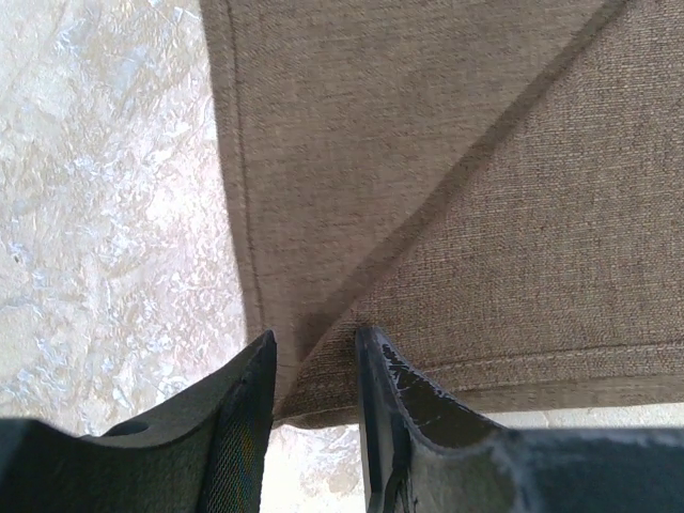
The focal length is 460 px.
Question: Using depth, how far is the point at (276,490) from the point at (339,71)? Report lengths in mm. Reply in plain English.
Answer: Around 167 millimetres.

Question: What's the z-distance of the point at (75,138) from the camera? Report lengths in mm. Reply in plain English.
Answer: Maybe 173 millimetres.

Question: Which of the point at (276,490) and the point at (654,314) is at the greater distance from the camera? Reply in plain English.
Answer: That's the point at (276,490).

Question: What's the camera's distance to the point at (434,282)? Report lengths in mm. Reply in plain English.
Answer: It's 165 millimetres away.

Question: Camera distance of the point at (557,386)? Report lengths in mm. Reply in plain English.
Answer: Roughly 166 millimetres from the viewpoint.

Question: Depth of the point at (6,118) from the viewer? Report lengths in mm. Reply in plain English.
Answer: Around 173 millimetres.

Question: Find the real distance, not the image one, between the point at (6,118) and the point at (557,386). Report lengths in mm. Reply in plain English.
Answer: It comes to 228 millimetres.

